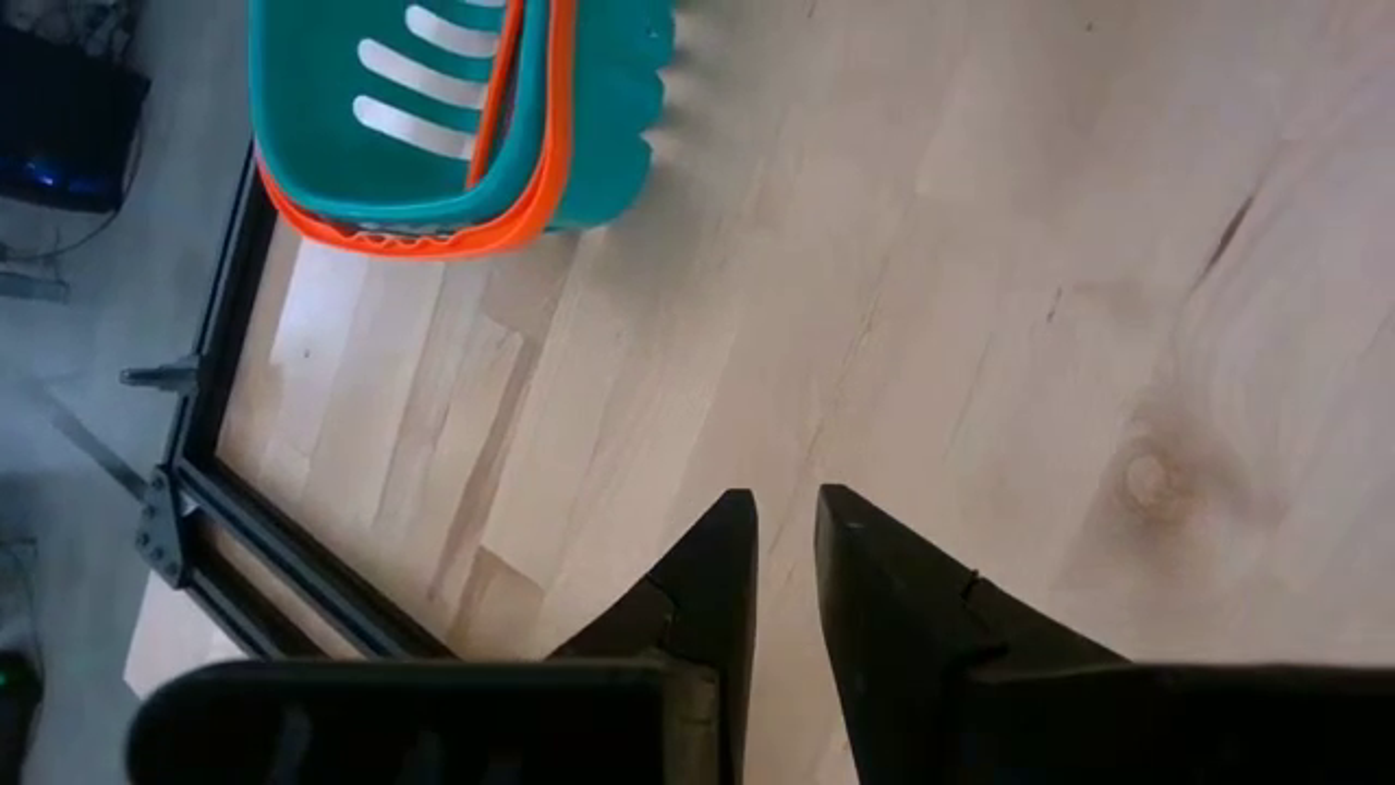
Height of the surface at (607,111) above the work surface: 4.4 cm
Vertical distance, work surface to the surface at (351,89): 6.1 cm
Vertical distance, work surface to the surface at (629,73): 3.8 cm
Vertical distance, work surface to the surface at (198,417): 1.5 cm
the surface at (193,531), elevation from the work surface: 1.6 cm
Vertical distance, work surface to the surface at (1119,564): 0.0 cm
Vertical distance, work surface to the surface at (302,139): 8.2 cm
